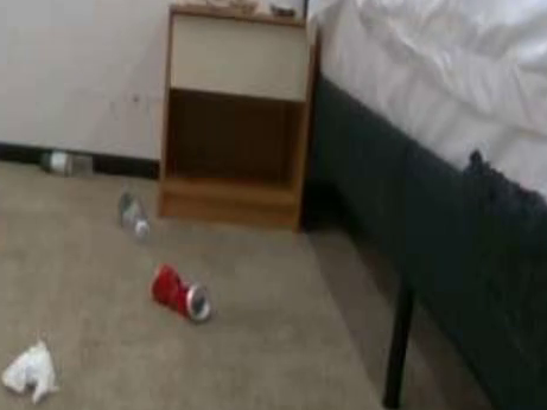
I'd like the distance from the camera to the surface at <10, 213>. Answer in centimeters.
140.9 centimeters
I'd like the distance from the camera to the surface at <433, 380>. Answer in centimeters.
107.9 centimeters
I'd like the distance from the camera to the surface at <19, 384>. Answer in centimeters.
82.5 centimeters
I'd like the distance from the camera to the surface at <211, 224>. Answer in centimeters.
155.8 centimeters
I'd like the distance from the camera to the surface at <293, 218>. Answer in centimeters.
163.0 centimeters
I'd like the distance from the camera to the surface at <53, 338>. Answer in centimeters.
97.3 centimeters
